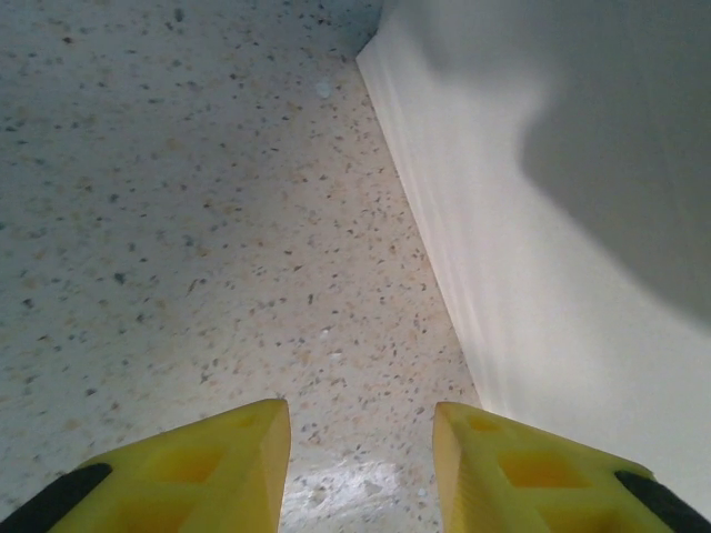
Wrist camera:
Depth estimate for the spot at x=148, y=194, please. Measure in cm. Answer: About 16.0 centimeters.
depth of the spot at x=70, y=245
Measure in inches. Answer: Somewhere near 5.8 inches.
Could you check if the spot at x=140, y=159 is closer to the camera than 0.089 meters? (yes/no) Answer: no
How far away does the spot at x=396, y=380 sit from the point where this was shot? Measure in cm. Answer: Depth: 20.1 centimeters.
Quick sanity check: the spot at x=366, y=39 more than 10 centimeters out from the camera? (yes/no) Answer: yes
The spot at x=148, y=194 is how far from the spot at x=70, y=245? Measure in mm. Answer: About 31 millimeters apart.
